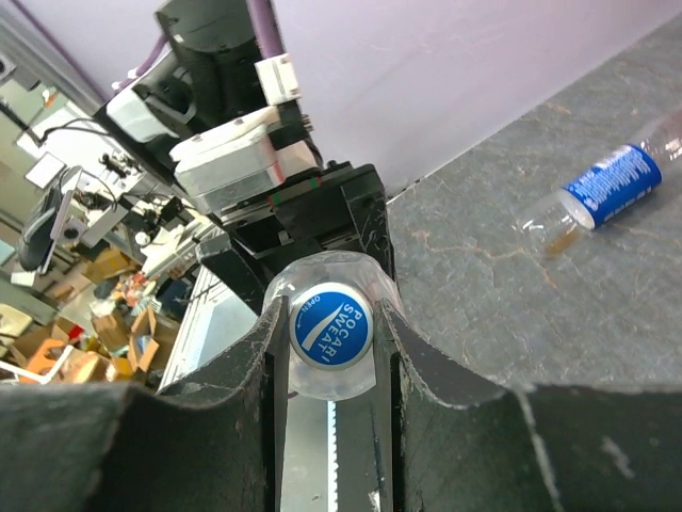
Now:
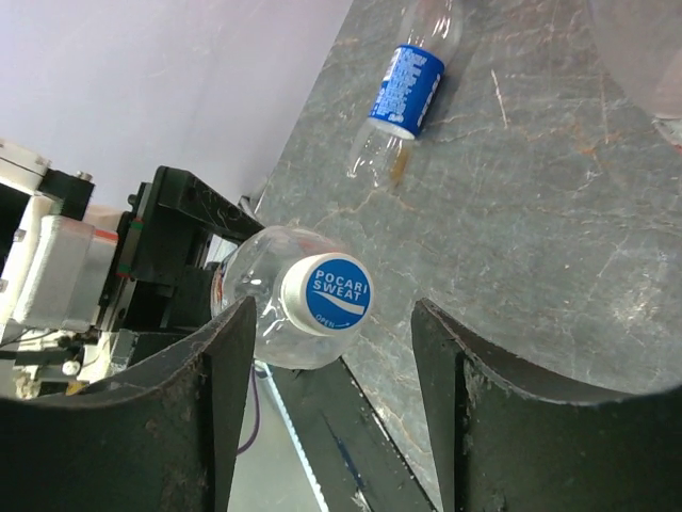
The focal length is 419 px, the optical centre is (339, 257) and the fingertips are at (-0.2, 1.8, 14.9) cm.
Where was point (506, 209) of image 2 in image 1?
[659, 339]
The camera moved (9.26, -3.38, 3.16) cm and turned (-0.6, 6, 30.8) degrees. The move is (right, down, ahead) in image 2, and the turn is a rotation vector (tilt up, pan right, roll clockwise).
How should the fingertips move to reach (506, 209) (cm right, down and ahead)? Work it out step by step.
Same point in image 1: (659, 339)
Lens distortion: small
Without the rotation = (659, 339) rotated by (0.6, -6, -30.8) degrees = (592, 177)
Shift in x = 592 - 506 = 86 px
Pixels from centre = 592 - 339 = 253 px
Depth = (focal length * move right - pixels from centre * move ahead) / shift = (419 * 9.26 - 253 * 3.16) / 86 = (3879.94 - 799.48) / 86 = 3080.46 / 86 = 35.8 cm
Right of the camera = (x - centre x) * depth / focal length = (506 - 339) * 35.8 / 419 = 14.3 cm
Down from the camera = (y - centre y) * depth / focal length = (209 - 257) * 35.8 / 419 = -4.1 cm
From the fingertips = (right, down, depth) - fingertips = (14.3, -4.1, 35.8) - (-0.2, 1.8, 14.9) = (14.5, -5.9, 20.9) cm
Between the fingers? no
